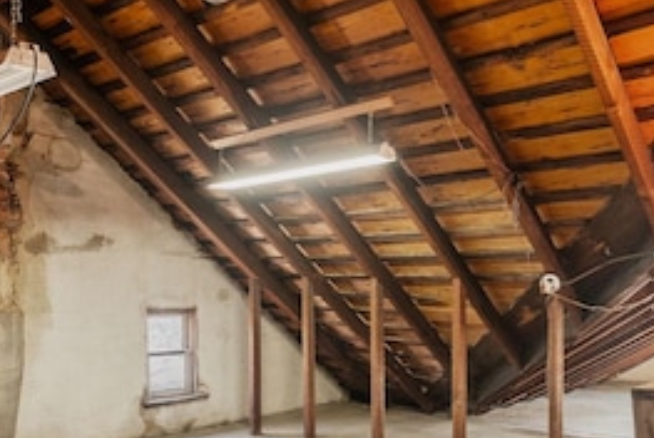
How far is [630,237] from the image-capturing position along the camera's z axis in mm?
4464

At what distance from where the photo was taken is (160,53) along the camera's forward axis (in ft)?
15.6

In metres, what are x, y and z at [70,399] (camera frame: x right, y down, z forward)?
(-2.22, 1.55, 5.49)

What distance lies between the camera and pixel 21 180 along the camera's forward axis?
5262 mm

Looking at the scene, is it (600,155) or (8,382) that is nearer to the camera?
(600,155)

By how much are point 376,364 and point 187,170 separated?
7.32 feet

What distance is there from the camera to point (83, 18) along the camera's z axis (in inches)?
181

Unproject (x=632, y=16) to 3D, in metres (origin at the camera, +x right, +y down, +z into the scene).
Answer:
(1.33, -0.87, 3.62)

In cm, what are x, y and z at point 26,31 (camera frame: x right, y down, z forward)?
(-225, -138, 506)

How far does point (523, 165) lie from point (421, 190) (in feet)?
2.20

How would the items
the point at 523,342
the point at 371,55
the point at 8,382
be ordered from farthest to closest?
1. the point at 523,342
2. the point at 8,382
3. the point at 371,55

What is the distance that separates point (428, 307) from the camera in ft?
20.0

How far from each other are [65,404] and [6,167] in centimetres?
203

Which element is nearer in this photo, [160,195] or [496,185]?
[496,185]

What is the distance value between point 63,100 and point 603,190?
13.4ft

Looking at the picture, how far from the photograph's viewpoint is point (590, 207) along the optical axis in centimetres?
458

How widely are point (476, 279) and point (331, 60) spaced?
214 cm

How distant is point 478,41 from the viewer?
3934 mm

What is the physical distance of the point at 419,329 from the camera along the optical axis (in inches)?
245

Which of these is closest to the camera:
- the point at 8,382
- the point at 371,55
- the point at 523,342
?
the point at 371,55

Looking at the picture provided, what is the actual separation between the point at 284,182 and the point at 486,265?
1.59 m

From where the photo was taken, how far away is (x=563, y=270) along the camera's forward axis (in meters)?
4.92

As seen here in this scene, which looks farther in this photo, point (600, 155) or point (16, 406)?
point (16, 406)
